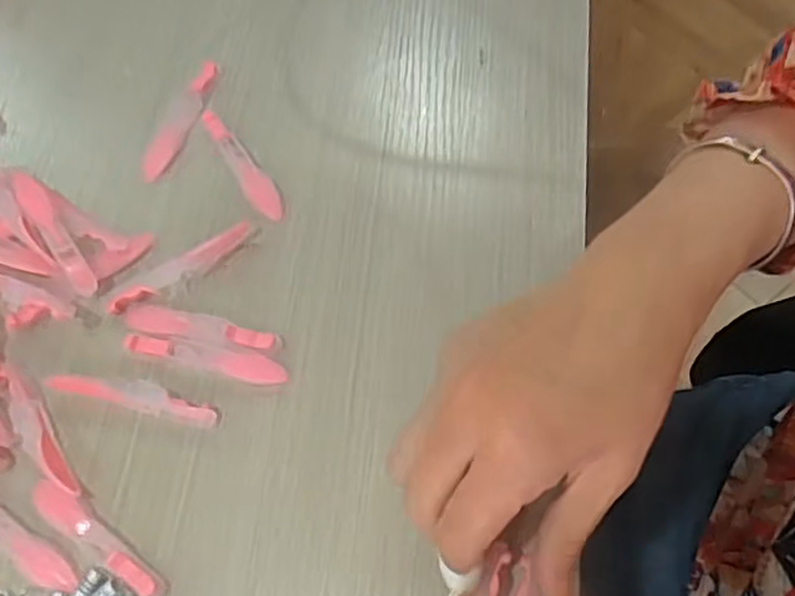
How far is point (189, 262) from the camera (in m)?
0.347
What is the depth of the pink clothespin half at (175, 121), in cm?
39.4
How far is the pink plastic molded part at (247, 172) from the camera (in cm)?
37.7
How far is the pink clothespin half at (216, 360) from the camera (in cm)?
33.1
